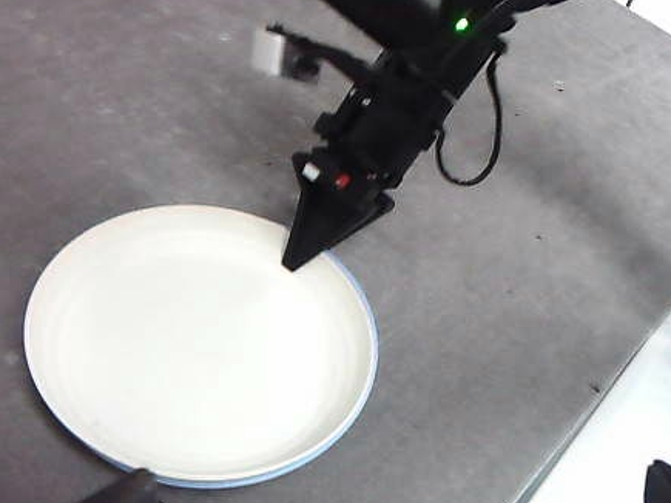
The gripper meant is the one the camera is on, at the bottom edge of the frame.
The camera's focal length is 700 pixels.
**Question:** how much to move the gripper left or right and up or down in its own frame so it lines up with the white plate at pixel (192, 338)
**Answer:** 14.4 centimeters to the left, then 10.9 centimeters down

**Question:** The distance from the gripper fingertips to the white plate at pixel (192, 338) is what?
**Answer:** 37.8 centimeters

